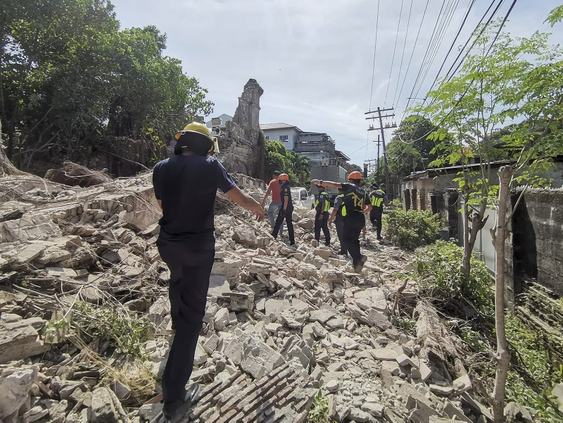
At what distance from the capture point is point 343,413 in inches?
84.9

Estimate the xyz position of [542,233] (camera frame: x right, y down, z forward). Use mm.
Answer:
(3742, 308, 4329)

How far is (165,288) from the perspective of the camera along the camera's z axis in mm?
3414

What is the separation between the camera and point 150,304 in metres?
3.20

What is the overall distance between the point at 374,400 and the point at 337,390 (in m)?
0.28

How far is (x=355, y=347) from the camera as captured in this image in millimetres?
2964

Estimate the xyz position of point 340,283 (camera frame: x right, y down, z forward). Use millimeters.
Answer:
(891, 1066, 4615)

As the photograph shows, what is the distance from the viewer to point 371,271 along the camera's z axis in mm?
5464

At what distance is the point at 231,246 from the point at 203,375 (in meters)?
3.38

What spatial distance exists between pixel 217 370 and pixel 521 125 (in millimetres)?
3483

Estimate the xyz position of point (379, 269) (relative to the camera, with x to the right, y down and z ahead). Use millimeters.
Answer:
(1783, 1052, 5578)

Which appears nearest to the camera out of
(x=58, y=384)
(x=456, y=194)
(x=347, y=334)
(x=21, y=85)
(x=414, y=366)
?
(x=58, y=384)

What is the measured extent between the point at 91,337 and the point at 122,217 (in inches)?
108

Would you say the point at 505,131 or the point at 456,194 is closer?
the point at 505,131

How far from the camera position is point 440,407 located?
92.8 inches

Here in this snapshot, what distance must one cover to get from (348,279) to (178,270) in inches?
126

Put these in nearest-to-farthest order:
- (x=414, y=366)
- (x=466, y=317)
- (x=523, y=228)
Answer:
(x=414, y=366) < (x=466, y=317) < (x=523, y=228)

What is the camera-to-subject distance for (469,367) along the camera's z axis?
307 cm

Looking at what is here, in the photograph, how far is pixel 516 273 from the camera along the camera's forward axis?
4879 mm

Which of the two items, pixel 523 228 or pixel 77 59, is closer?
pixel 523 228

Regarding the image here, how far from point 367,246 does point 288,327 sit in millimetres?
5751

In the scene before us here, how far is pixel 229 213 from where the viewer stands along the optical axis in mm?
8102

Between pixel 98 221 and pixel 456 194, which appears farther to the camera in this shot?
pixel 456 194
